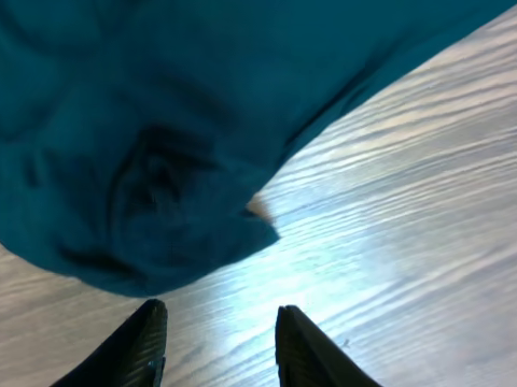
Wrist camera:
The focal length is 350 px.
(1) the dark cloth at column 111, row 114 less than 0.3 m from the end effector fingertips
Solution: yes
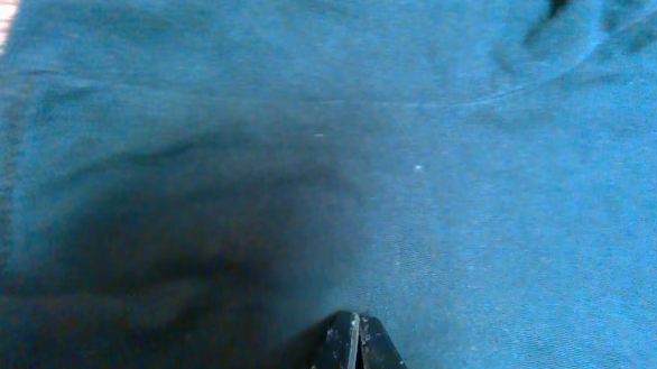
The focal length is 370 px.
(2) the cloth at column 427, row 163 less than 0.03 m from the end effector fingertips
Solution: no
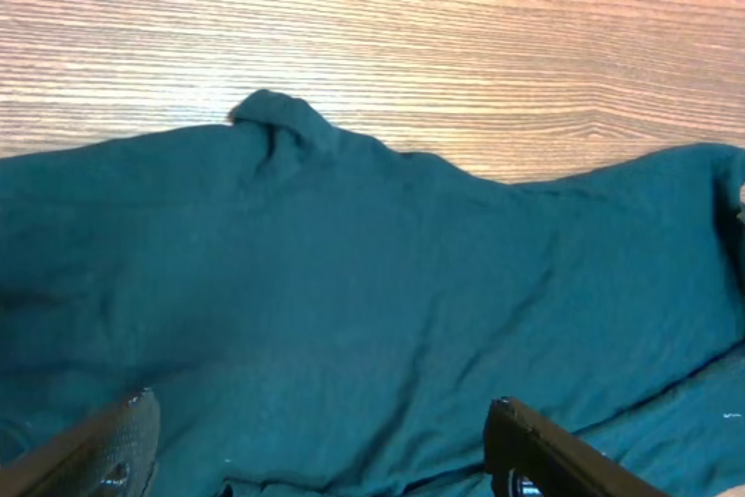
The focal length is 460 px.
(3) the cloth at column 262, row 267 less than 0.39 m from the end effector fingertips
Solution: yes
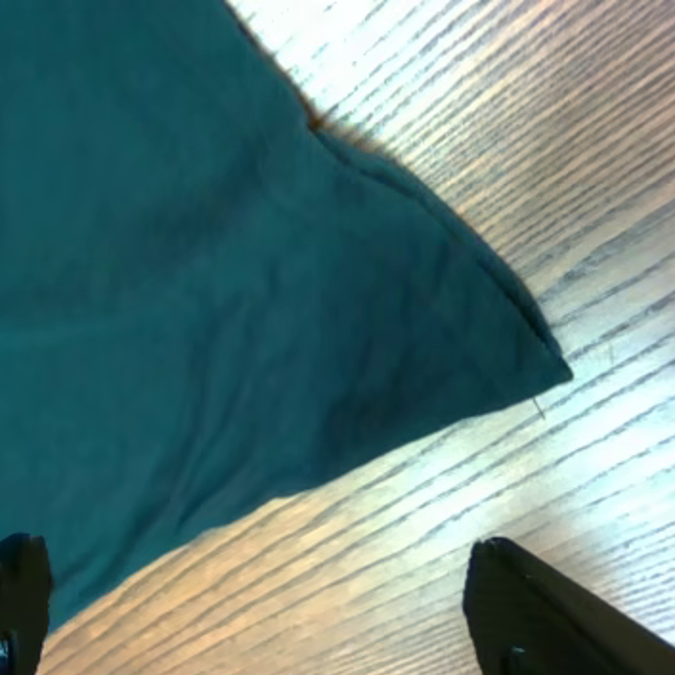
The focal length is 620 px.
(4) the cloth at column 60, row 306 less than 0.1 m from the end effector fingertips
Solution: no
